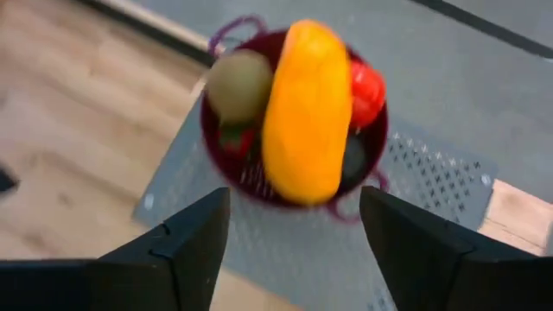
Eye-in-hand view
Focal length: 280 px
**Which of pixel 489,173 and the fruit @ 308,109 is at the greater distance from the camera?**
pixel 489,173

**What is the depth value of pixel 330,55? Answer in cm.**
roughly 17 cm

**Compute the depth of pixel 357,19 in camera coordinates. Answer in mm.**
roughly 480 mm

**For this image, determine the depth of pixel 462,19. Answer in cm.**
roughly 49 cm

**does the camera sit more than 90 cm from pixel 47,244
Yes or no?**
no

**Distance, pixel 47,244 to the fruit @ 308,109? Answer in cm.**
roughly 44 cm

